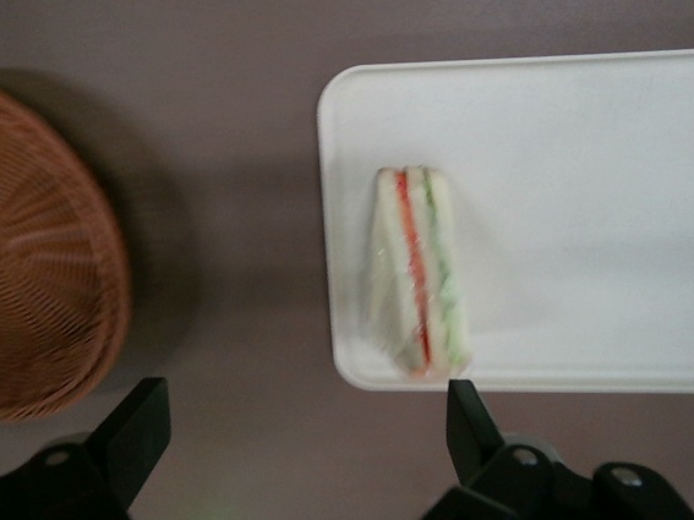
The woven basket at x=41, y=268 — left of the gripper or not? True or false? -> True
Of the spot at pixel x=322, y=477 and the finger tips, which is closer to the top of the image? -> The finger tips
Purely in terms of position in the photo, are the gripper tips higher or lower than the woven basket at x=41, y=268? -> Lower
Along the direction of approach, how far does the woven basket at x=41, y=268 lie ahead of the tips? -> ~23 centimetres
